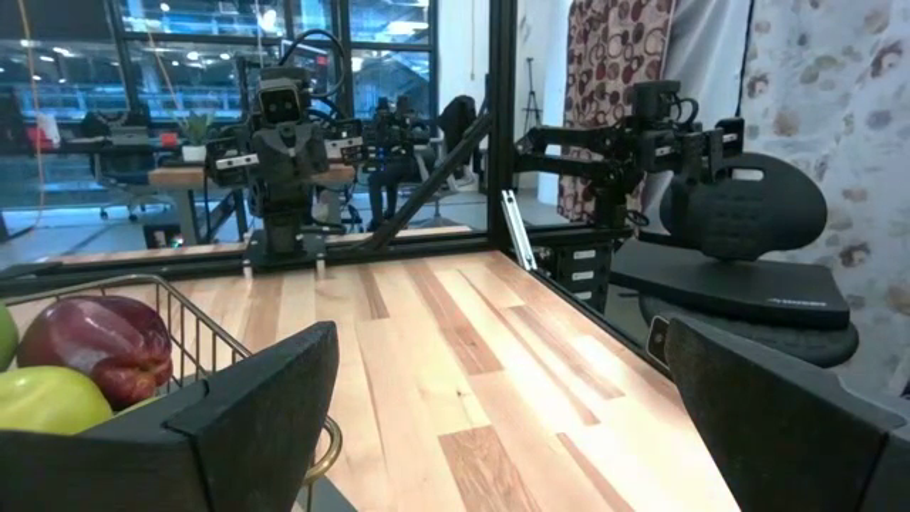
Prompt: Under 70 cm from my fingertips to the dark red apple?
Response: yep

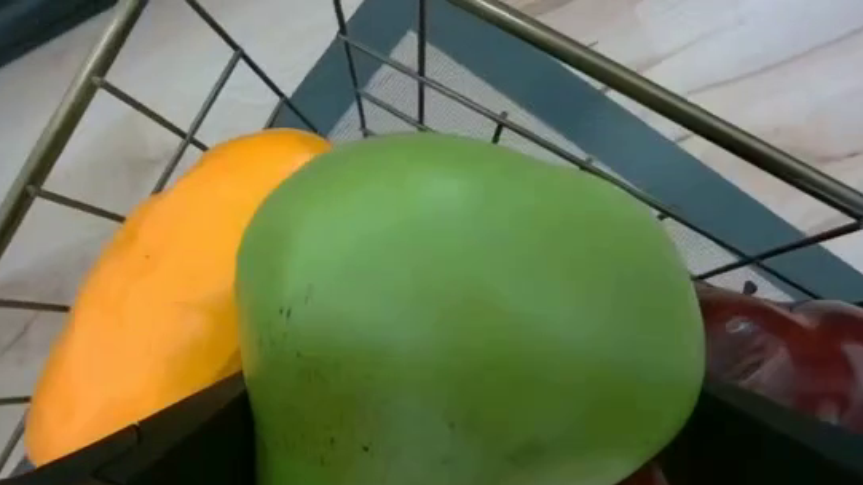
Prompt: Under 6 cm from my fingertips to the green pear located at <472, 337>?
Response: yep

